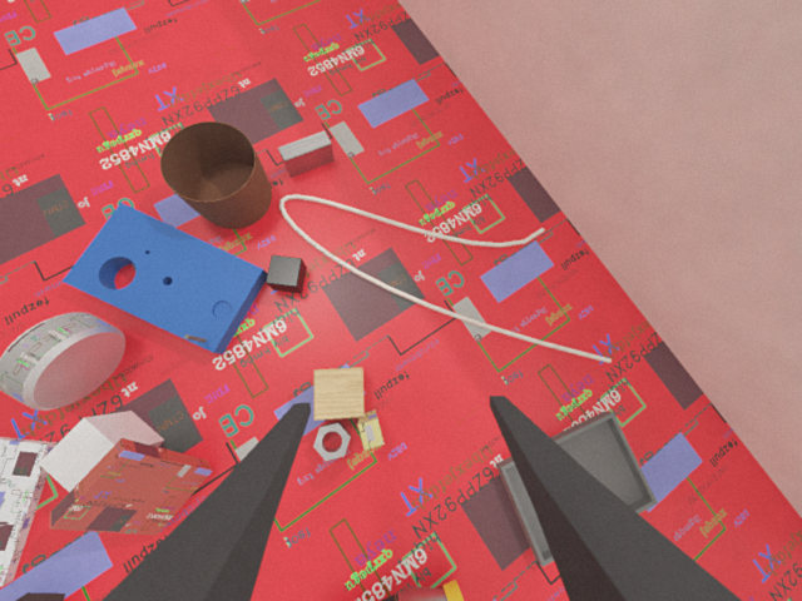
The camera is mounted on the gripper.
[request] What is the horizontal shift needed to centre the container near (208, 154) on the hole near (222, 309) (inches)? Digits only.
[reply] 5.6
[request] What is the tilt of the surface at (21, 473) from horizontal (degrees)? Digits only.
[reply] 0
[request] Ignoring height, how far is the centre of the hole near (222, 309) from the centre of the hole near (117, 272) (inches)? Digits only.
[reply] 4.5
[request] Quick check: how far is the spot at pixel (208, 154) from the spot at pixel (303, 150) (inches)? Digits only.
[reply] 4.2
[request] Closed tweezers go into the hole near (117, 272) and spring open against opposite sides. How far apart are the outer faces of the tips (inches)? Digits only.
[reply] 1.4
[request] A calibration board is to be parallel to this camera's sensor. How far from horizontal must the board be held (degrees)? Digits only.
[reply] 14
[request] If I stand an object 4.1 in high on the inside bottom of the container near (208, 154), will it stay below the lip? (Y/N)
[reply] N
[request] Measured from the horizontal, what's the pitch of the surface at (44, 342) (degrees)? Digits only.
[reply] 23
